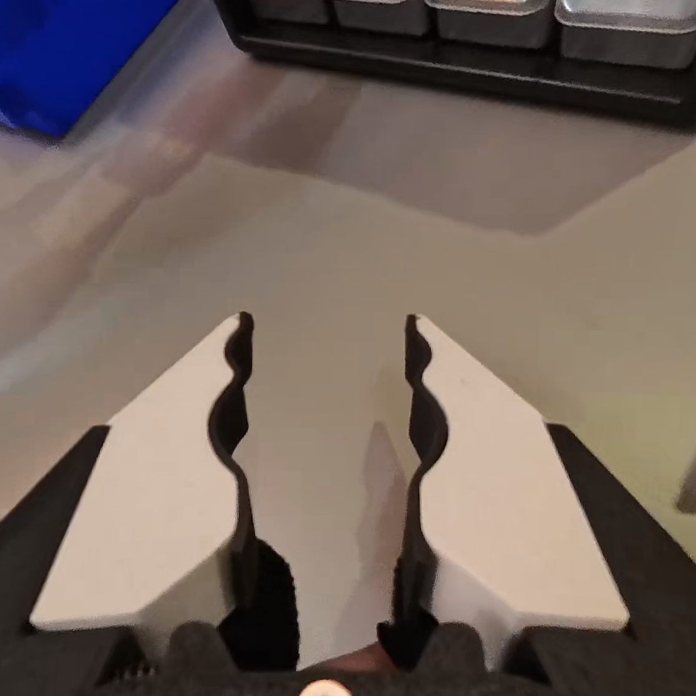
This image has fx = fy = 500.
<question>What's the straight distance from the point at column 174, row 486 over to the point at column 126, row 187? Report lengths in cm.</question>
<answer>approx 28.1 centimeters</answer>
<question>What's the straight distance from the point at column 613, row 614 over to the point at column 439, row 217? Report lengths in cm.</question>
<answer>approx 20.5 centimeters</answer>
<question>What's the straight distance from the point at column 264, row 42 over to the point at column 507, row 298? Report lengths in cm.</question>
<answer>approx 21.8 centimeters</answer>
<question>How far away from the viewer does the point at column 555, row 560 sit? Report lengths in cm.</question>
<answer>Roughly 6.8 centimeters from the viewpoint.</answer>
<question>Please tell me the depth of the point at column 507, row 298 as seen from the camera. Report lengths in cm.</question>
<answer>21.8 centimeters or so.</answer>
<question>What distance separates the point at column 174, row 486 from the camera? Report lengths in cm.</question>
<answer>It's 7.9 centimeters away.</answer>
